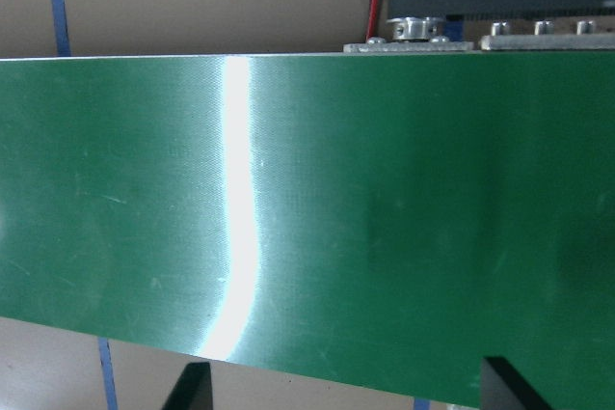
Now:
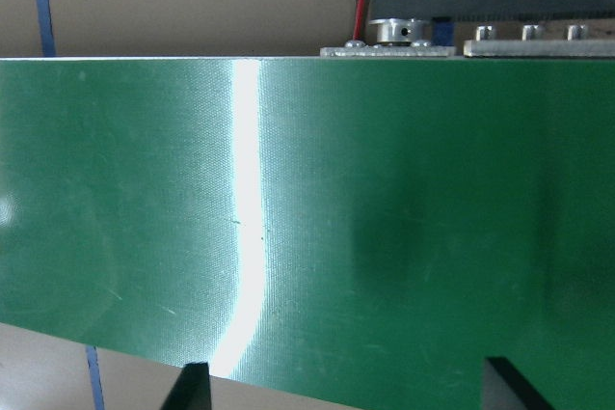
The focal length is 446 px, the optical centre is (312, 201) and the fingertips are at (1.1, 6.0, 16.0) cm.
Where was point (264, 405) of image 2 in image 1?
[272, 395]
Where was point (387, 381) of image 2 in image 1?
[394, 362]
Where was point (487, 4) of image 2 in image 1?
[499, 2]
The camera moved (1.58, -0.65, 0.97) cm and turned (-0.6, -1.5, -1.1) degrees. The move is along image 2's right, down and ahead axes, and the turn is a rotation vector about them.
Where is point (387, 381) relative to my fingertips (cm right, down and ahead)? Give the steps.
Match in image 1: (394, 362)
Lens distortion: small
Corrected for the turn = (394, 362) rotated by (0.6, 1.5, 1.1) degrees = (403, 359)
Parallax in y = 359 − 381 = -22 px
Pixels from centre = 359 − 201 = 158 px
Depth = (focal length × move down − pixels from centre × move ahead) ÷ parallax = (446 × (-0.65) − 158 × 0.97) ÷ (-22) = (-289.9 − 153.26) ÷ (-22) = -443.16 ÷ (-22) = 20.1 cm
Right of the camera = (x − centre x) × depth ÷ focal length = (387 − 312) × 20.1 ÷ 446 = 3.4 cm
Down from the camera = (y − centre y) × depth ÷ focal length = (381 − 201) × 20.1 ÷ 446 = 8.1 cm
Offset = (right, down, depth) − fingertips = (3.4, 8.1, 20.1) − (1.1, 6.0, 16.0) = (2.3, 2.1, 4.1) cm
Would the fingertips close on that exact spot? no
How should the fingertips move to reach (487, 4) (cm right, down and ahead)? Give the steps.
Match in image 1: (499, 2)
Lens distortion: small
Corrected for the turn = (499, 2) rotated by (0.6, 1.5, 1.1) degrees = (518, -2)
Parallax in x = 518 − 487 = 31 px
Pixels from centre = 518 − 312 = 206 px
Depth = (focal length × move right − pixels from centre × move ahead) ÷ parallax = (446 × 1.58 − 206 × 0.97) ÷ 31 = (704.68 − 199.82) ÷ 31 = 504.86 ÷ 31 = 16.3 cm
Right of the camera = (x − centre x) × depth ÷ focal length = (487 − 312) × 16.3 ÷ 446 = 6.4 cm
Down from the camera = (y − centre y) × depth ÷ focal length = (4 − 201) × 16.3 ÷ 446 = -7.2 cm
Offset = (right, down, depth) − fingertips = (6.4, -7.2, 16.3) − (1.1, 6.0, 16.0) = (5.3, -13.2, 0.3) cm
Would the fingertips close on that exact spot? no
